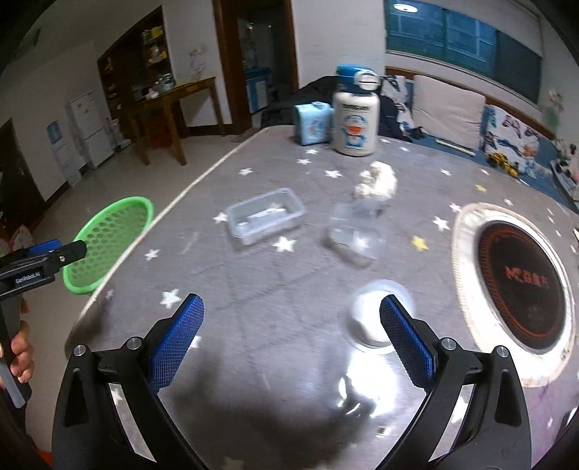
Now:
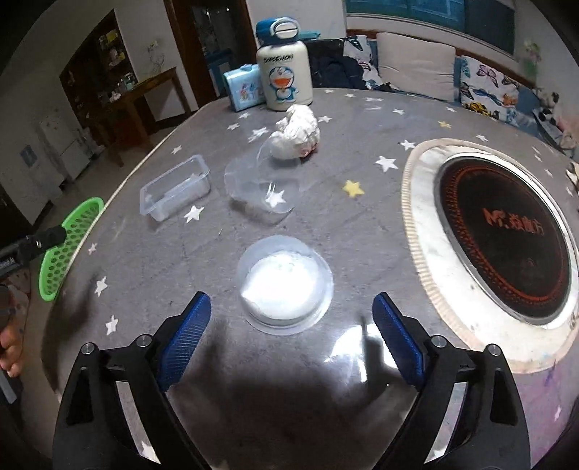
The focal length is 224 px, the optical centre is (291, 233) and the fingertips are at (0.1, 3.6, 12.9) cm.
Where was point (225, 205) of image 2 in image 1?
[316, 242]
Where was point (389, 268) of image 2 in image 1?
[446, 307]
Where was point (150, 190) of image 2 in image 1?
[236, 212]
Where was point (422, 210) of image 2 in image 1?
[466, 265]
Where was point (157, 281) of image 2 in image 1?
[252, 304]
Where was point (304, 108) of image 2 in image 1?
[388, 168]
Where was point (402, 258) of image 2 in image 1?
[454, 300]
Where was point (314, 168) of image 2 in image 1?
[388, 220]
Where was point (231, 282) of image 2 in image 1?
[334, 312]
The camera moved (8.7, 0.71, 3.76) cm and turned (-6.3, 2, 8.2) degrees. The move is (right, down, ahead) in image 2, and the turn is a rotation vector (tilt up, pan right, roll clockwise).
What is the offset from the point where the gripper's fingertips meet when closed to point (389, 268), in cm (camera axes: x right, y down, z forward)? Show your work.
Same point in image 1: (446, 307)
Lens distortion: too large to triangulate
Depth by eye ~ 15.3 cm
Right of the camera ~ 7.2 cm
Down from the camera ~ 2.5 cm
Offset = (right, down, depth) - fingertips = (7.2, 2.5, 15.3) - (0.1, 3.6, 12.9) = (7.1, -1.1, 2.4) cm
Is that point where the fingertips would close? no
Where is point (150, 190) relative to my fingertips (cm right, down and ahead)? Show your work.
Same point in image 1: (236, 212)
Lens distortion: too large to triangulate
Depth by eye ~ 23.0 cm
Right of the camera ~ -17.3 cm
Down from the camera ~ -5.3 cm
Offset = (right, down, depth) - fingertips = (-17.3, -5.3, 23.0) - (0.1, 3.6, 12.9) = (-17.4, -8.9, 10.1) cm
Is that point where the fingertips would close? no
